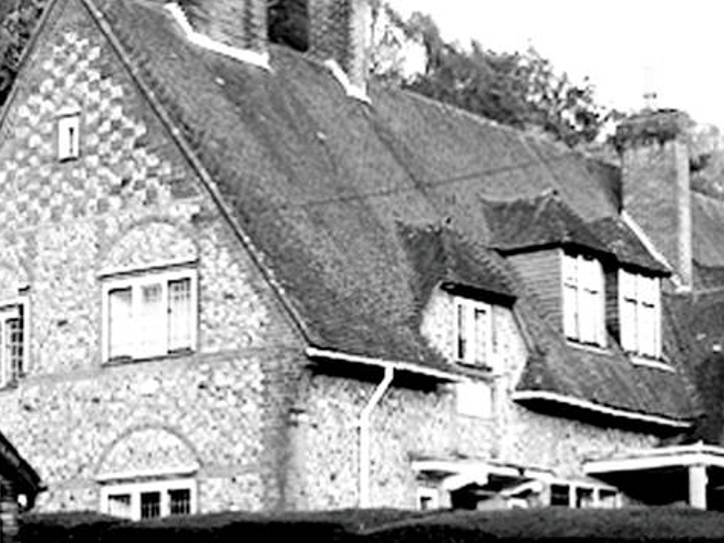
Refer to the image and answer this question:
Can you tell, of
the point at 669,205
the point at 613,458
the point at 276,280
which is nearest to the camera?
the point at 276,280

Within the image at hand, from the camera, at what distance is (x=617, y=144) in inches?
2004

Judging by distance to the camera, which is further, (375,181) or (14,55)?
(14,55)

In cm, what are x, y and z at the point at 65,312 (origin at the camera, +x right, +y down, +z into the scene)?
(-487, 68, 3821)

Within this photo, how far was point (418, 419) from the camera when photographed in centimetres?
3724

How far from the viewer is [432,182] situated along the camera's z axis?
4231 centimetres

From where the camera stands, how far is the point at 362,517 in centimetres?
3003

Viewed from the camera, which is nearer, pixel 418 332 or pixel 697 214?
pixel 418 332

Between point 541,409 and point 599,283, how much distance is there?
12.2 feet

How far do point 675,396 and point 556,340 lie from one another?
163 inches

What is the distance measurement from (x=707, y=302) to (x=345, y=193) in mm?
11117

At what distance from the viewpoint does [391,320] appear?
36.9m

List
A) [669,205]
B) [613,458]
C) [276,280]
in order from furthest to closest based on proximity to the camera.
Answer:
1. [669,205]
2. [613,458]
3. [276,280]

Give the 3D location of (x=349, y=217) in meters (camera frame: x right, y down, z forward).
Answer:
(-0.20, -0.88, 38.44)

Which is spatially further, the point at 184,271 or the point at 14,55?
the point at 14,55

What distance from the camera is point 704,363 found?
149 feet

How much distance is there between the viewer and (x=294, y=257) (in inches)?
1424

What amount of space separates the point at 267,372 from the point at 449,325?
4.29 metres

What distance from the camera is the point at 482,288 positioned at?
3864 cm

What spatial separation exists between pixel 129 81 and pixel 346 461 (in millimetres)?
7157

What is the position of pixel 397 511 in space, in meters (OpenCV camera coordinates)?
(0.46, 3.14, 30.38)

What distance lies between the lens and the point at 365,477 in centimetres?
3581

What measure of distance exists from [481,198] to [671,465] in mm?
6457
